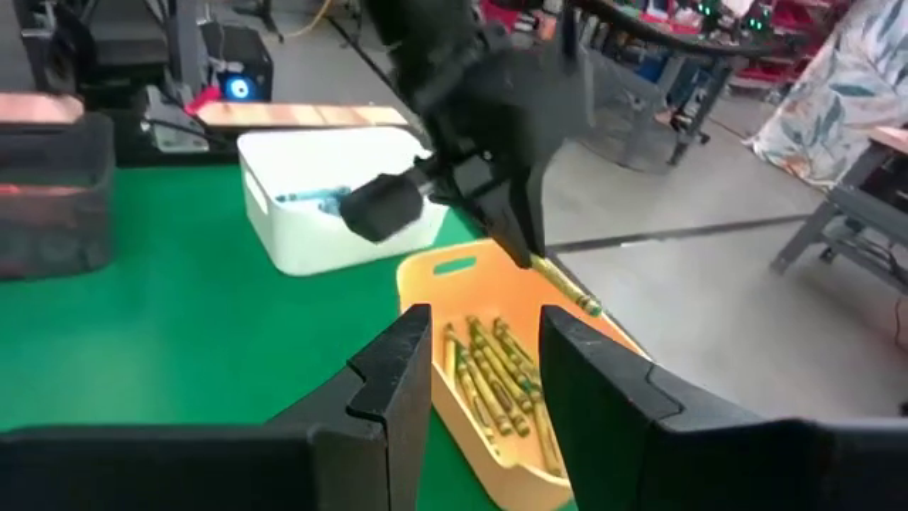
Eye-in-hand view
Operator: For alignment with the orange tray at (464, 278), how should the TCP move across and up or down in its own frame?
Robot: 1 mm to the right, then 112 mm down
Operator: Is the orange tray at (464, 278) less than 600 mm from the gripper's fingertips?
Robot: yes
